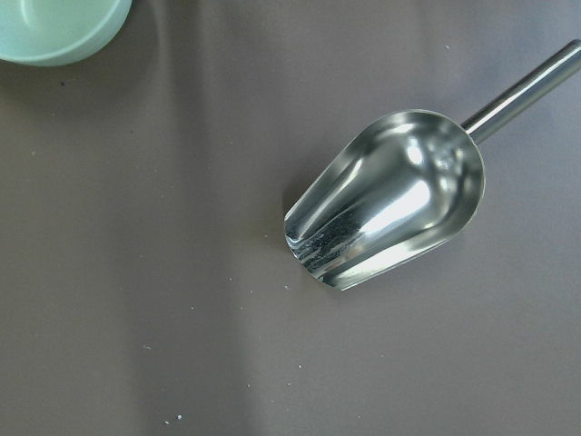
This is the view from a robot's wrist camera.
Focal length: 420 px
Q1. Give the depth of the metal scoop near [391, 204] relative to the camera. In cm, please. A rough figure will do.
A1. 31

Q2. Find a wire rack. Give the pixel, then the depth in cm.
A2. no wire rack in view

